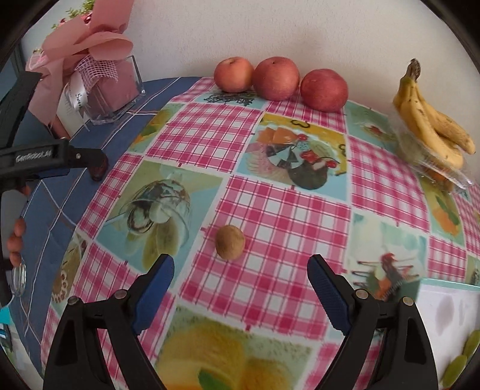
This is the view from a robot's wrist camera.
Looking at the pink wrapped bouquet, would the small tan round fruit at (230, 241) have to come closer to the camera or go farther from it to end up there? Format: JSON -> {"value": "farther"}
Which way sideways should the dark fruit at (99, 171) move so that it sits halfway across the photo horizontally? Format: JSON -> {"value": "right"}
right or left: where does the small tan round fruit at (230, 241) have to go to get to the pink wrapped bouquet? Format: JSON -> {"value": "left"}
